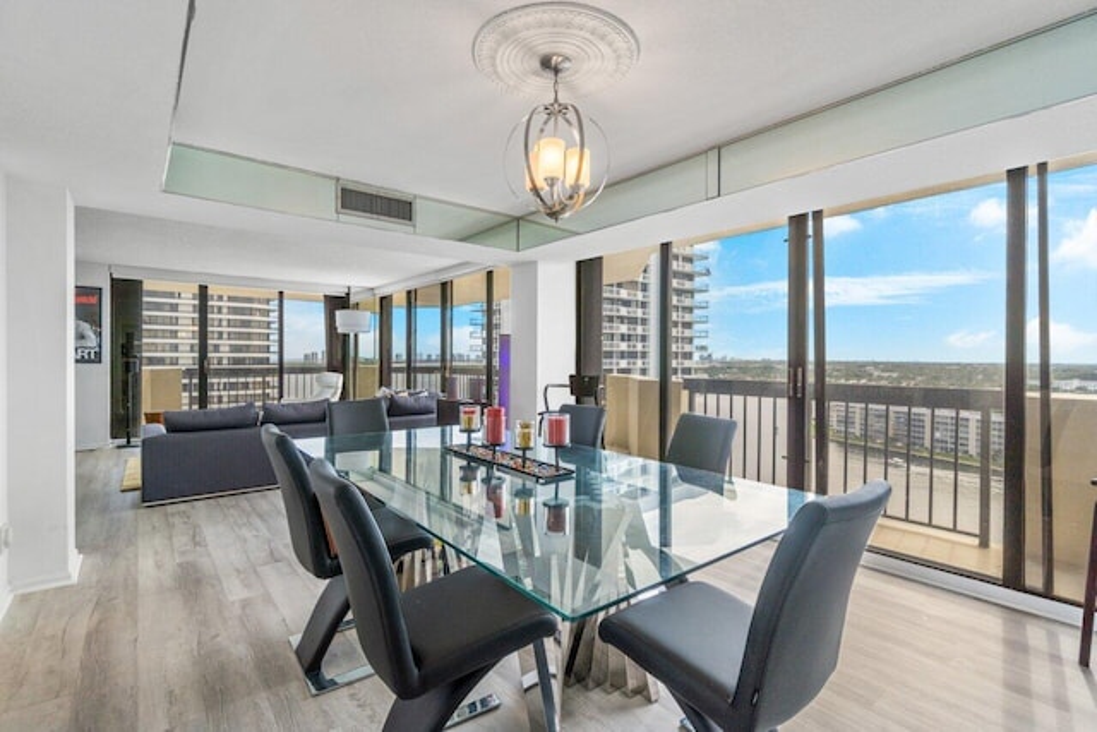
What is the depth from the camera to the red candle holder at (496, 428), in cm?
255.7
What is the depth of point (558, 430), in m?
2.354
